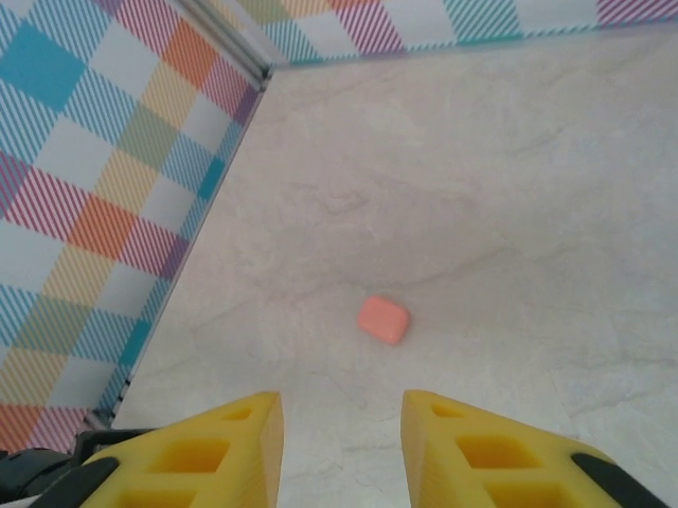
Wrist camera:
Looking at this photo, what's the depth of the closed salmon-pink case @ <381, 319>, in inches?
18.5 in
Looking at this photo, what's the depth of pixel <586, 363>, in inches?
14.5 in
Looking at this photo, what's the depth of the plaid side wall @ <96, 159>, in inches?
26.2 in
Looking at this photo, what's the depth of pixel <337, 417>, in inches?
18.8 in
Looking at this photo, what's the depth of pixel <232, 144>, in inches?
33.9 in
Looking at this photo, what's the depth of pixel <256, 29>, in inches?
29.5 in
